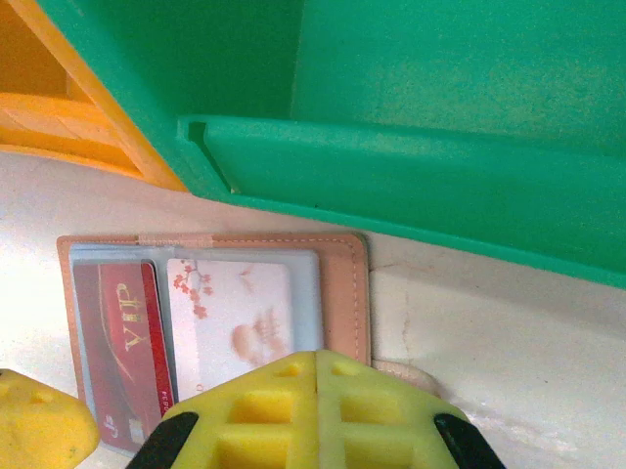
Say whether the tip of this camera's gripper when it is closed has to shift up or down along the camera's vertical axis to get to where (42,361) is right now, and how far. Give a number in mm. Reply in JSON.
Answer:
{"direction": "down", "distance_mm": 39}

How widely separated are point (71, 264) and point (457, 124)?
17.1 centimetres

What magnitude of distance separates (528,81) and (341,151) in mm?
57

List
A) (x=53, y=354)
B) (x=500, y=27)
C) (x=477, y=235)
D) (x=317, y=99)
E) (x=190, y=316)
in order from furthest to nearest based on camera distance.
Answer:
1. (x=53, y=354)
2. (x=190, y=316)
3. (x=317, y=99)
4. (x=500, y=27)
5. (x=477, y=235)

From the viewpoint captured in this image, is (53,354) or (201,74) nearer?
(201,74)

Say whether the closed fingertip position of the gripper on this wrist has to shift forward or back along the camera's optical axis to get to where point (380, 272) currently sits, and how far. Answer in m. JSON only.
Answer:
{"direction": "forward", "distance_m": 0.023}

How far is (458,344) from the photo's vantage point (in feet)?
0.357

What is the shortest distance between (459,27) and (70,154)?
126 millimetres

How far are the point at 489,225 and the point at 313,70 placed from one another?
0.249 feet

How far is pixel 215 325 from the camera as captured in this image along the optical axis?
0.139 m

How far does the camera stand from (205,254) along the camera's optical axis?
0.144 metres

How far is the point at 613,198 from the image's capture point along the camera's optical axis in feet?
0.180

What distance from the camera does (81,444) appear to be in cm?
11.0

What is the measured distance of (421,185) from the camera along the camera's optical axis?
69 mm

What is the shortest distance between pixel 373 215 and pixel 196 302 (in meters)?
0.089

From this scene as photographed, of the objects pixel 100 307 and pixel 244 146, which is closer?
pixel 244 146

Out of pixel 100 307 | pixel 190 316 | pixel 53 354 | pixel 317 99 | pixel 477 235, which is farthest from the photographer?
pixel 53 354

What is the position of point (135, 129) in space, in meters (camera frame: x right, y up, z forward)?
(-0.042, 0.025, 0.090)

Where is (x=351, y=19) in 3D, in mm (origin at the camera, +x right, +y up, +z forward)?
(12, 63, 111)

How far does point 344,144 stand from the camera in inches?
2.78

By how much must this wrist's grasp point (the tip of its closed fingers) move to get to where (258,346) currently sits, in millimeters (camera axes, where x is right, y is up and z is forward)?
(-19, -4, 36)

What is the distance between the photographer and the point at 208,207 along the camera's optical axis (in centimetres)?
14.7

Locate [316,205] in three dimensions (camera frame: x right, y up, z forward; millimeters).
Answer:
(1, 6, 86)

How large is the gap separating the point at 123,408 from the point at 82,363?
0.105ft

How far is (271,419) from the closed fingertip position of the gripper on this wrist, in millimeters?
22

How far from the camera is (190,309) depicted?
0.473 ft

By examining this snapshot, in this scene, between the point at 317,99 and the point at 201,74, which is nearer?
the point at 201,74
